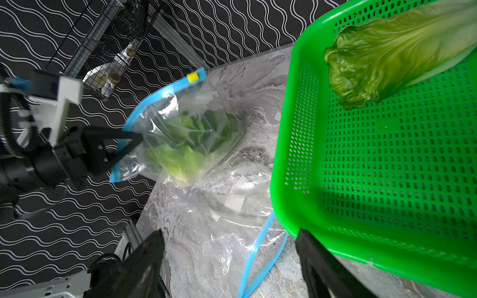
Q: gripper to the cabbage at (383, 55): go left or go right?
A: right
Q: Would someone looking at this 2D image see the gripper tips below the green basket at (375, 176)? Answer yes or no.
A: yes
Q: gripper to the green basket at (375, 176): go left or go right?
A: right
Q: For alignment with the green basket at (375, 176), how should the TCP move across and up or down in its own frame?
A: right: 21 cm and down: 6 cm
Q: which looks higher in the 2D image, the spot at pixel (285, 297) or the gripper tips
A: the gripper tips
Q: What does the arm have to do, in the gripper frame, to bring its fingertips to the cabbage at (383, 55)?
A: right: 19 cm, up: 9 cm and forward: 18 cm
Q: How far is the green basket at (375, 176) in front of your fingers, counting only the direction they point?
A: approximately 14 cm
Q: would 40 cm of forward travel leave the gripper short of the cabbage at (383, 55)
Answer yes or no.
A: no
